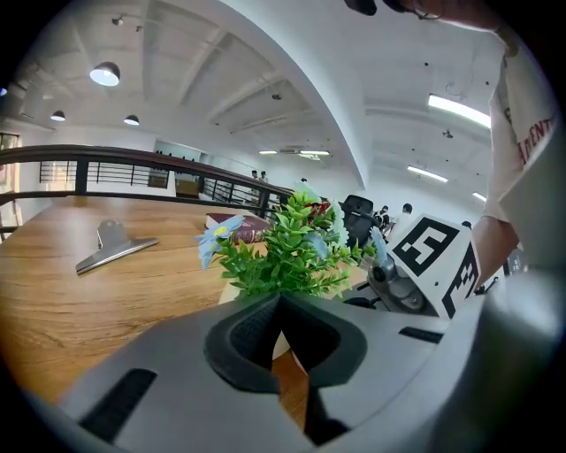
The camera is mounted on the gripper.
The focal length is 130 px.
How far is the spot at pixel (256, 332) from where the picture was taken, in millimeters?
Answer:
About 71mm.
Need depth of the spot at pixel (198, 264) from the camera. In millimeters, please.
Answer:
About 231mm.
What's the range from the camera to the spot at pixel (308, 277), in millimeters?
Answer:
About 114mm.
